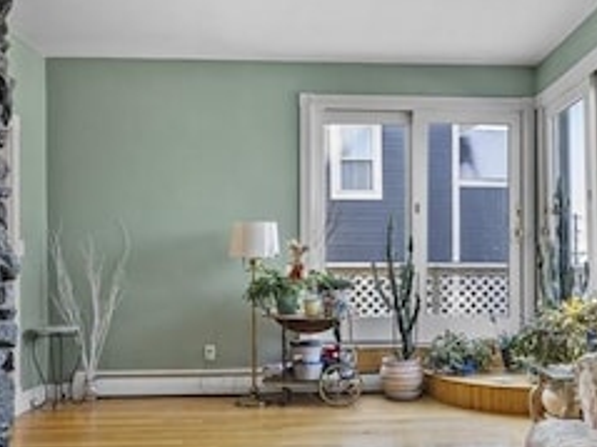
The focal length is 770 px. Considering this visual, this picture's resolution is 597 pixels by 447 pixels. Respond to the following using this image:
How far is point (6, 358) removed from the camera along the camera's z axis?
12.5 feet

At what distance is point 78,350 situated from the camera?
6.05m

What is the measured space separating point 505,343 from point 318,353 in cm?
147

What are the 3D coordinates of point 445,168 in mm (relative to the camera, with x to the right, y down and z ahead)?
(1231, -448, 6318)

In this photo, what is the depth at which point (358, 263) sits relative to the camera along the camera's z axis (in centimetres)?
633

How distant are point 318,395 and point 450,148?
7.45ft

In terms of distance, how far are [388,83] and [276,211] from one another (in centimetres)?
137

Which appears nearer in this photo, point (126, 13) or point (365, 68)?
point (126, 13)

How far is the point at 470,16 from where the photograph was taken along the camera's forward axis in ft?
16.5

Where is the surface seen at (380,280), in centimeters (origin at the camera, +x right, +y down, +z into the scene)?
(69, 48, 628)

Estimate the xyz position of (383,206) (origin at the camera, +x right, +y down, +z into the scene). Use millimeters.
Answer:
(715, -137, 6327)

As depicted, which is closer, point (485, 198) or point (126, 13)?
point (126, 13)

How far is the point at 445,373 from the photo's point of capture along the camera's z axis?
5680 mm

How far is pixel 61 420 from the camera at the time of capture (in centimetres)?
527

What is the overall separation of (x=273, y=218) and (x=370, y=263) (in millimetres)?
872

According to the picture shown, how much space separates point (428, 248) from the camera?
631 cm

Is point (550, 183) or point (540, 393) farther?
point (550, 183)

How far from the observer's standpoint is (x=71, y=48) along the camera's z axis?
607 cm

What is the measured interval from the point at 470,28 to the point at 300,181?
1782 mm

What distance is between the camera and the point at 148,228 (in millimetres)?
6210

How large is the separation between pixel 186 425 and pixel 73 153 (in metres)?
2.43
